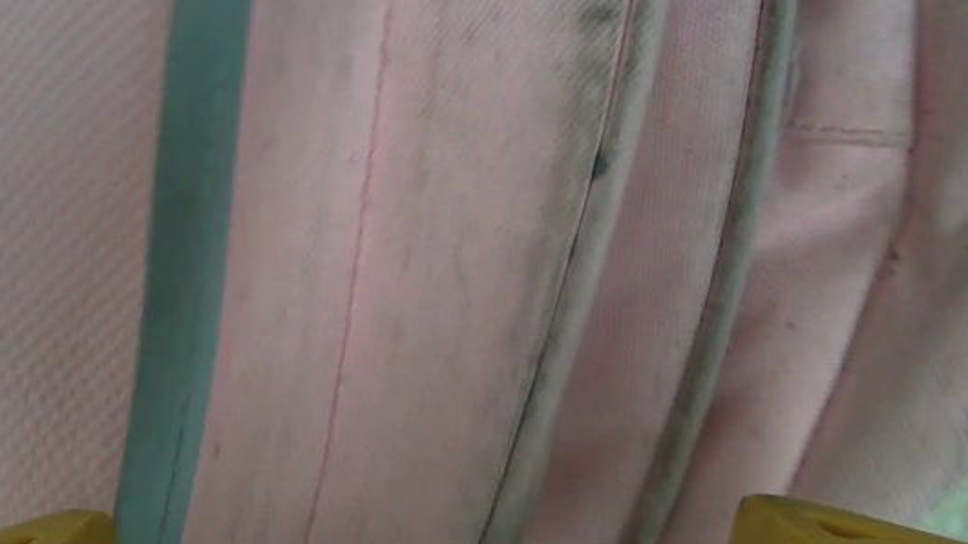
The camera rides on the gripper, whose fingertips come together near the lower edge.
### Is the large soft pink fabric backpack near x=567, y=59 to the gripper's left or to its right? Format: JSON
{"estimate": "right"}

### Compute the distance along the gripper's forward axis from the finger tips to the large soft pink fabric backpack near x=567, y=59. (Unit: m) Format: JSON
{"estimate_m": 0.040}

